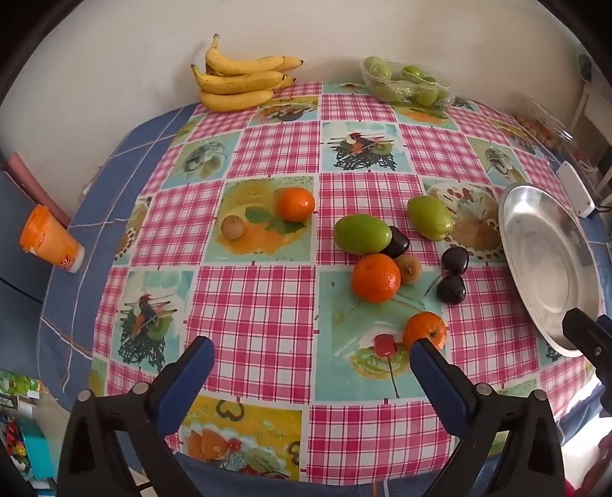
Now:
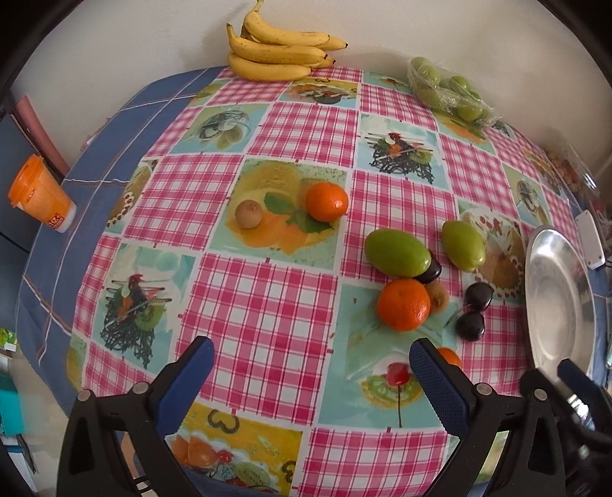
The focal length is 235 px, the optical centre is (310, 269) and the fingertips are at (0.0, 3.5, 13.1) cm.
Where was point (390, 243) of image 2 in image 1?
[353, 227]
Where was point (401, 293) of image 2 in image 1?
[368, 267]
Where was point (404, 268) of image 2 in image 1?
[368, 245]
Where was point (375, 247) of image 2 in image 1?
[341, 233]
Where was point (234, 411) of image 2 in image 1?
[238, 399]
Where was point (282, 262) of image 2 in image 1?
[266, 262]
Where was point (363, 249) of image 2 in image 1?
[334, 238]
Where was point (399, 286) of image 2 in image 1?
[367, 261]
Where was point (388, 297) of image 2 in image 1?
[358, 273]
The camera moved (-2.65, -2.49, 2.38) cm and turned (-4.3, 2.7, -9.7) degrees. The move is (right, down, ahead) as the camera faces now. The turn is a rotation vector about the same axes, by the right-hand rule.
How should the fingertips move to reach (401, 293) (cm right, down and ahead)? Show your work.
In image 1: (368, 267)
Lens distortion: too large to triangulate
Depth ≈ 15.5 cm
Right of the camera ≈ 6.3 cm
Down from the camera ≈ 1.7 cm
From the fingertips = (right, down, depth) − fingertips = (6.3, 1.7, 15.5) − (0.0, 3.5, 13.1) = (6.3, -1.8, 2.4) cm
If I closed now, would that point be between the fingertips? no
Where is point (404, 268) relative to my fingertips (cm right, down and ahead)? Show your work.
In image 1: (368, 245)
Lens distortion: too large to triangulate
Depth ≈ 15.9 cm
Right of the camera ≈ 6.7 cm
Down from the camera ≈ -0.1 cm
From the fingertips = (right, down, depth) − fingertips = (6.7, -0.1, 15.9) − (0.0, 3.5, 13.1) = (6.7, -3.6, 2.8) cm
If I closed now, would that point be between the fingertips? no
